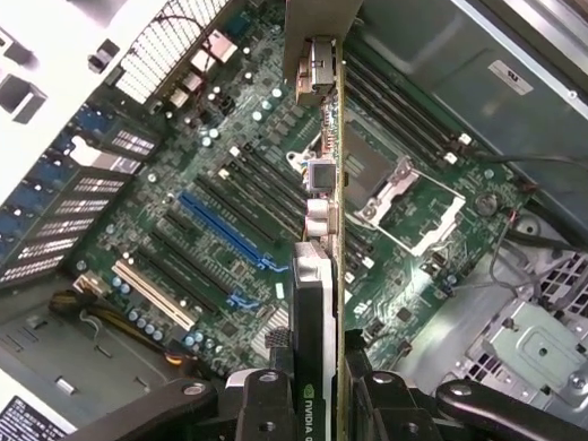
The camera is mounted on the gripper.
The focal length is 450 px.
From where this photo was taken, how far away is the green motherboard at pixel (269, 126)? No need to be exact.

39 centimeters

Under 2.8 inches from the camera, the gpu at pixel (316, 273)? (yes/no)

No

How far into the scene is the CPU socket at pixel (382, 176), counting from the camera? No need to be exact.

40 centimeters

